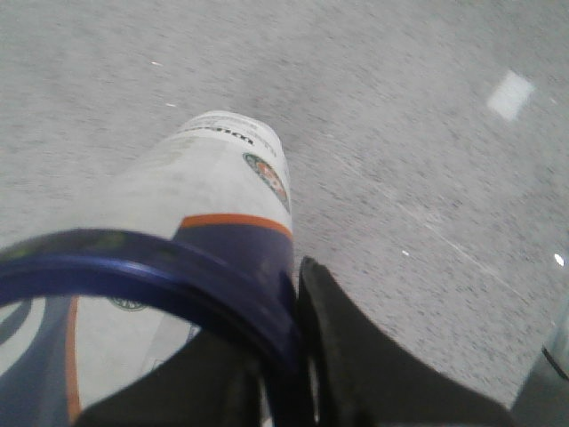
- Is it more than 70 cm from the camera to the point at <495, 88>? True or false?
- False
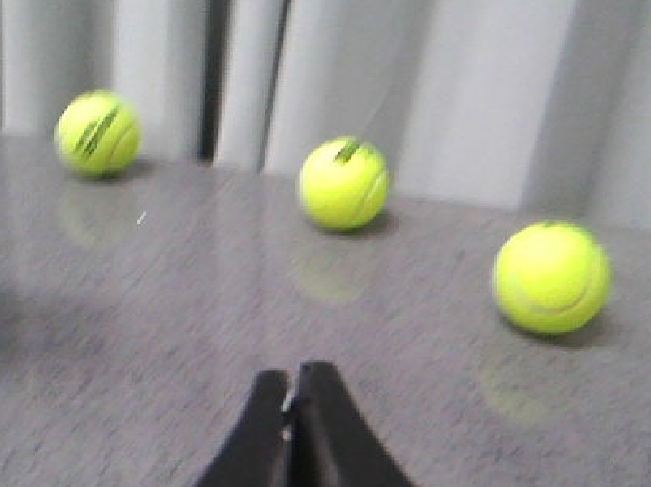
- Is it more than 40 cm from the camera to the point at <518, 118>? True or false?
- True
